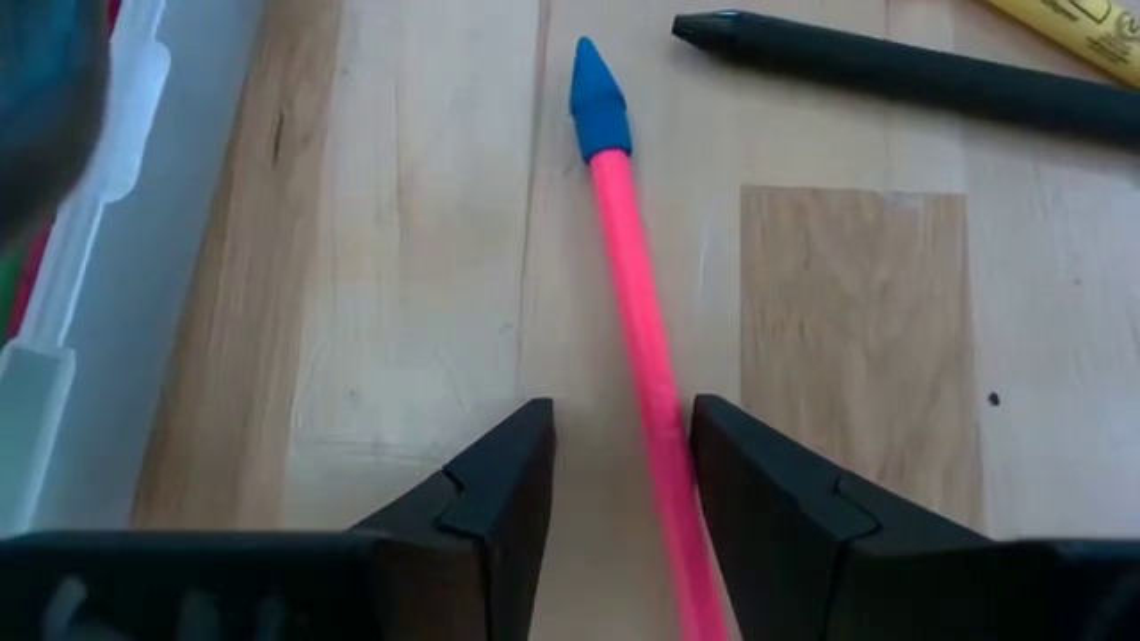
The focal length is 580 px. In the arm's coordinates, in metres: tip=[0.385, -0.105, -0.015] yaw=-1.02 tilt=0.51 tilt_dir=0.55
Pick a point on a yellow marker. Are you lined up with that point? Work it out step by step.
Yellow marker: pixel (1107, 41)
Going straight down, the gripper lands at: (627, 426)
Offset right in the image ≈ 0.087 m
Offset up in the image ≈ 0.069 m
Image right, in the arm's axes = (cos(yaw), sin(yaw)) = (cos(-1.02), sin(-1.02)) = (0.523, -0.852)
Image up, in the arm's axes = (-sin(yaw), cos(yaw)) = (0.852, 0.523)
Move = offset right · image right + offset up · image up = 0.087 · (0.523, -0.852) + 0.069 · (0.852, 0.523) = (0.104, -0.038) m
New position = tip + move = (0.385, -0.105) + (0.104, -0.038) = (0.489, -0.143) m
Distance to move = √(0.104² + (-0.038)²) = 0.111 m
Lined up (within 0.02 m)? 0.111 ≥ 0.02, so no
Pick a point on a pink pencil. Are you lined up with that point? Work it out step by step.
Pink pencil: pixel (595, 95)
Going straight down, the gripper lands at: (627, 426)
Offset right in the image ≈ -0.006 m
Offset up in the image ≈ 0.059 m
Image right, in the arm's axes = (cos(yaw), sin(yaw)) = (cos(-1.02), sin(-1.02)) = (0.523, -0.852)
Image up, in the arm's axes = (-sin(yaw), cos(yaw)) = (0.852, 0.523)
Move = offset right · image right + offset up · image up = -0.006 · (0.523, -0.852) + 0.059 · (0.852, 0.523) = (0.047, 0.036) m
New position = tip + move = (0.385, -0.105) + (0.047, 0.036) = (0.432, -0.069) m
Distance to move = √(0.047² + 0.036²) = 0.059 m
Lined up (within 0.02 m)? 0.059 ≥ 0.02, so no
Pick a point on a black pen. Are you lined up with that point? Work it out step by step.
Black pen: pixel (1046, 100)
Going straight down, the gripper lands at: (627, 426)
Offset right in the image ≈ 0.075 m
Offset up in the image ≈ 0.057 m
Image right, in the arm's axes = (cos(yaw), sin(yaw)) = (cos(-1.02), sin(-1.02)) = (0.523, -0.852)
Image up, in the arm's axes = (-sin(yaw), cos(yaw)) = (0.852, 0.523)
Move = offset right · image right + offset up · image up = 0.075 · (0.523, -0.852) + 0.057 · (0.852, 0.523) = (0.088, -0.034) m
New position = tip + move = (0.385, -0.105) + (0.088, -0.034) = (0.473, -0.139) m
Distance to move = √(0.088² + (-0.034)²) = 0.094 m
Lined up (within 0.02 m)? 0.094 ≥ 0.02, so no
